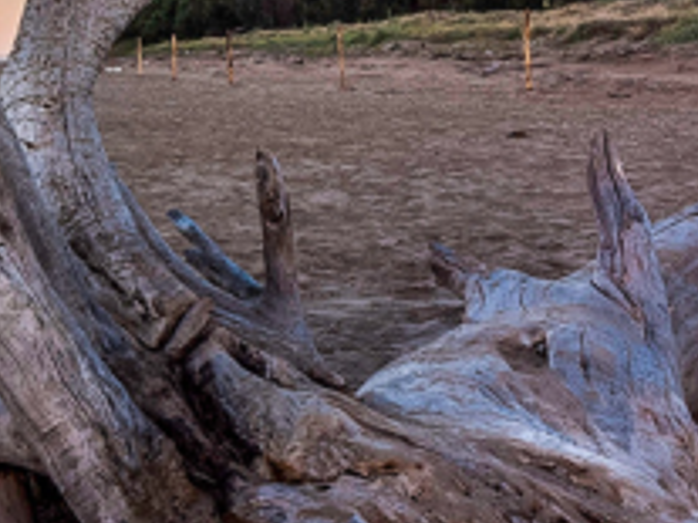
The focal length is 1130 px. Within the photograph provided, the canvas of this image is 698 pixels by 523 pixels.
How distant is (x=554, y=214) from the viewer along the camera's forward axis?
767 centimetres

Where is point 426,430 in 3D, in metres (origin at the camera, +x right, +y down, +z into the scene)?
(0.16, 0.35, 2.47)

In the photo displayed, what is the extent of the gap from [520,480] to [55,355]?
964mm

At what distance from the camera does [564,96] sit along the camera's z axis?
18446 mm

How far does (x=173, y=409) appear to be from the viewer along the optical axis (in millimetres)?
2531

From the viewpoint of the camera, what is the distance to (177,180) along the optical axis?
32.0 feet

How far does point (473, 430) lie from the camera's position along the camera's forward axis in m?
2.58

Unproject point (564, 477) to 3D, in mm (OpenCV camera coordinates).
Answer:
(436, 430, 2421)

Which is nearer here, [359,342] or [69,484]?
[69,484]

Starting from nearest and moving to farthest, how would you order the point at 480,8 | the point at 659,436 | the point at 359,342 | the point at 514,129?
the point at 659,436 < the point at 359,342 < the point at 514,129 < the point at 480,8

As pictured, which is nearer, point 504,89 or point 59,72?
point 59,72

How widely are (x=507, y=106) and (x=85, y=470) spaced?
15.1m

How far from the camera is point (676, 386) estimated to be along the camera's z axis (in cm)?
329

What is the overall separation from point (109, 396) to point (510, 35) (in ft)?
95.0

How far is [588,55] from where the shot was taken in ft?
83.0

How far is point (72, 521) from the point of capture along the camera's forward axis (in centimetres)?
291

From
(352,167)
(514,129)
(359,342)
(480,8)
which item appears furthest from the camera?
(480,8)

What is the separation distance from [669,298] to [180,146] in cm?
913

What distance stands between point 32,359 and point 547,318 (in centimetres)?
168

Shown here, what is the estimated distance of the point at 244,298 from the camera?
3.32m

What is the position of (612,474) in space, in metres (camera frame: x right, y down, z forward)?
(0.54, 0.43, 2.45)

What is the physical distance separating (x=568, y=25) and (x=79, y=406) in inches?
1080
